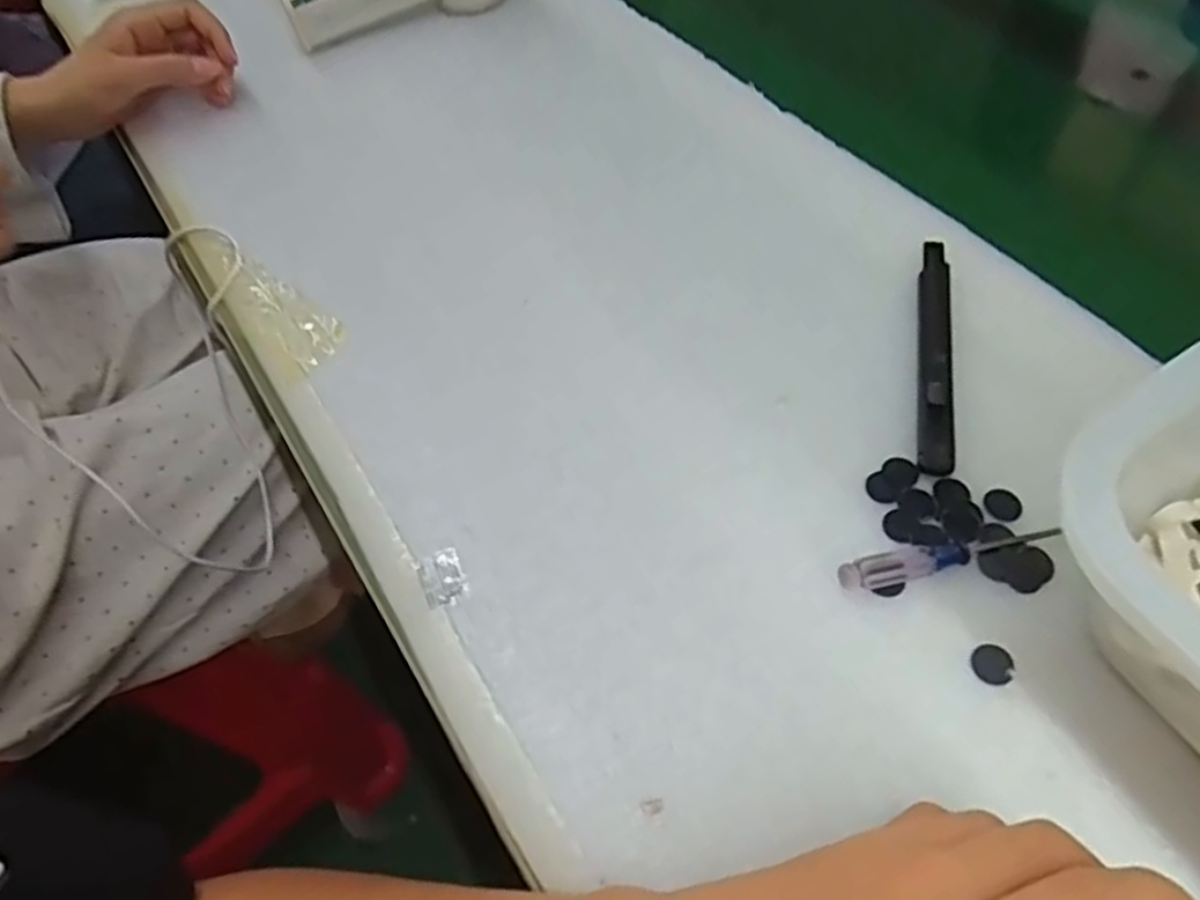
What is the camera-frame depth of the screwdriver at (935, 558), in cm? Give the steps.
Edges: (850, 590), (1056, 528)
Actual span parallel to the image plane ≈ 8.4 cm
Span in pixels = √((1056 - 850)² + (590 - 528)²) = 215 px
Focal length ≈ 810 px
Distance = focal length · actual span / span in pixels = 810 · 8.4 / 215 = 31.6 cm
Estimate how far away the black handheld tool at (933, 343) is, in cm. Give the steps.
Edges: (936, 241), (935, 477)
Actual span parallel to the image plane ≈ 10.9 cm
Span in pixels = √((936 - 935)² + (477 - 241)²) = 236 px
Distance = focal length · actual span / span in pixels = 810 · 10.9 / 236 = 37.4 cm
